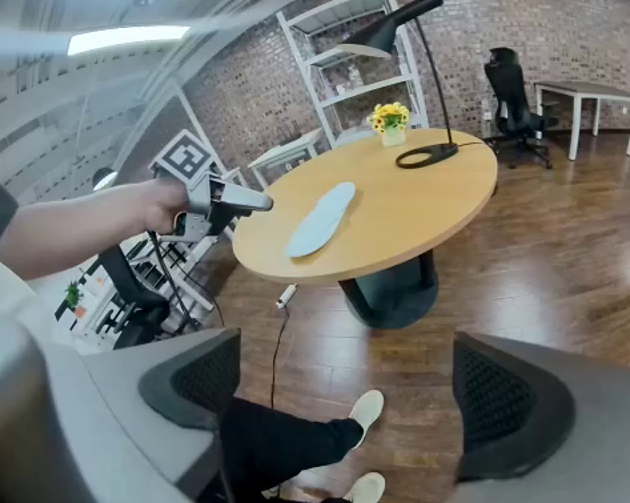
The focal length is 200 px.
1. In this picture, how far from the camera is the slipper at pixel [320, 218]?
Approx. 56 cm
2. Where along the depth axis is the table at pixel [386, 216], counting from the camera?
Approx. 45 cm
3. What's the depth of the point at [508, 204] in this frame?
Approx. 115 cm
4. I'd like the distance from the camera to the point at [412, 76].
Approx. 135 cm
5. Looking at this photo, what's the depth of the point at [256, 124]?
Approx. 279 cm
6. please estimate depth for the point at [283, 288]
Approx. 170 cm
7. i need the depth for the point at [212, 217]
Approx. 32 cm
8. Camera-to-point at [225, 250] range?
Approx. 275 cm
